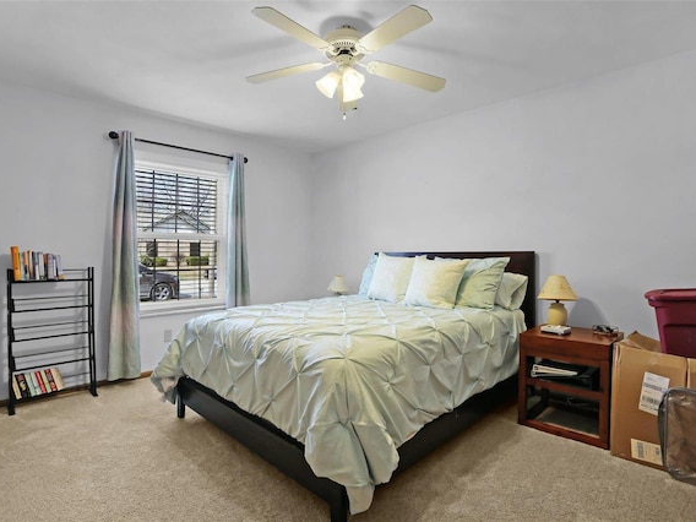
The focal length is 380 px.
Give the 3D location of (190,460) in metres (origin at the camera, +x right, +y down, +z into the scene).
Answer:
(-0.87, 1.10, 2.12)

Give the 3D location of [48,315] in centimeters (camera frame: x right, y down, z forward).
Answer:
(-243, 44, 311)

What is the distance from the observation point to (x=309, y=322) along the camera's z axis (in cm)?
232

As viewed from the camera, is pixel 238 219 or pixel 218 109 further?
pixel 238 219

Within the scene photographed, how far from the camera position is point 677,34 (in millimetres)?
2311

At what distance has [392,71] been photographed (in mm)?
2268

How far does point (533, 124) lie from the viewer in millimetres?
3163

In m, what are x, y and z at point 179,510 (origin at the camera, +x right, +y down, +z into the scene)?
(-0.75, 1.11, 1.71)

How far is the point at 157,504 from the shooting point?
68.9 inches

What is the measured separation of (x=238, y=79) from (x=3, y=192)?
6.57 ft

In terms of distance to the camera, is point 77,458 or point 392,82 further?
point 392,82

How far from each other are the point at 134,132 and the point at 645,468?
14.7 feet

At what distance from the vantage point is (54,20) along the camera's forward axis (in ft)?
7.09

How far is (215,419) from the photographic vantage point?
91.1 inches

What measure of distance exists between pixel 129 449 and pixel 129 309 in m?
1.47

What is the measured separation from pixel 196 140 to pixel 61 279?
184 cm

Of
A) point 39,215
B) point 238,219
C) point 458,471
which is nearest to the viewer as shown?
point 458,471

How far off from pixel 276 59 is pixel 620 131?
2.48 meters

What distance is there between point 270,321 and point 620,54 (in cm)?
285

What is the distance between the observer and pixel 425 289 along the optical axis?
9.94 ft

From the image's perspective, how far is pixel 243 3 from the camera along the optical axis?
6.63 feet

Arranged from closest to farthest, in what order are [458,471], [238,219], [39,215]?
[458,471] → [39,215] → [238,219]

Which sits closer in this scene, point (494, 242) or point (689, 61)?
point (689, 61)
